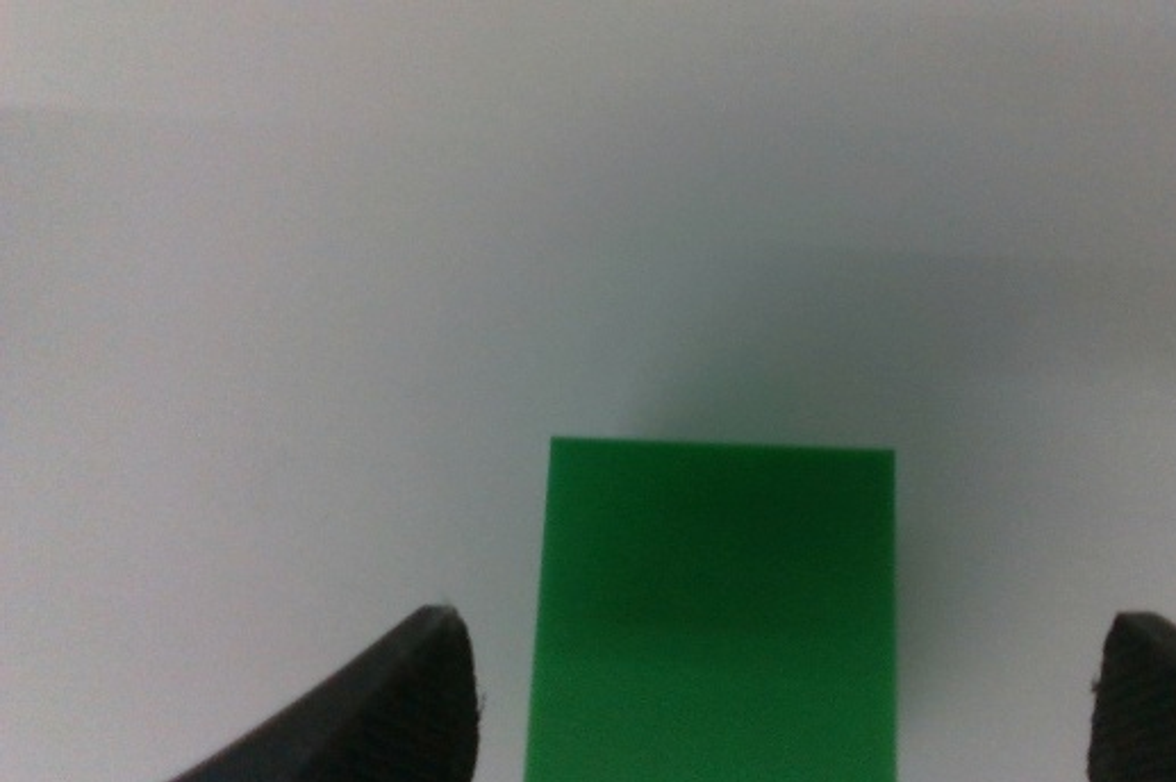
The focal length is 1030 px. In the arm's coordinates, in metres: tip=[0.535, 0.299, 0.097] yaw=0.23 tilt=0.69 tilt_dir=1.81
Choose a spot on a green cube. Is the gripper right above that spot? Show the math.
Green cube: at (717, 619)
Spot straight below the gripper: (770, 703)
Offset right in the image ≈ -0.007 m
Offset up in the image ≈ 0.011 m
Image right, in the arm's axes = (cos(yaw), sin(yaw)) = (cos(0.23), sin(0.23)) = (0.974, 0.228)
Image up, in the arm's axes = (-sin(yaw), cos(yaw)) = (-0.228, 0.974)
Move = offset right * image right + offset up * image up = -0.007 * (0.974, 0.228) + 0.011 * (-0.228, 0.974) = (-0.009, 0.009) m
Goal = tip + move = (0.535, 0.299) + (-0.009, 0.009) = (0.526, 0.308) m
Distance to move = sqrt((-0.009)^2 + 0.009^2) = 0.013 m
Lined up (within 0.02 m)? 0.013 < 0.02, so yes
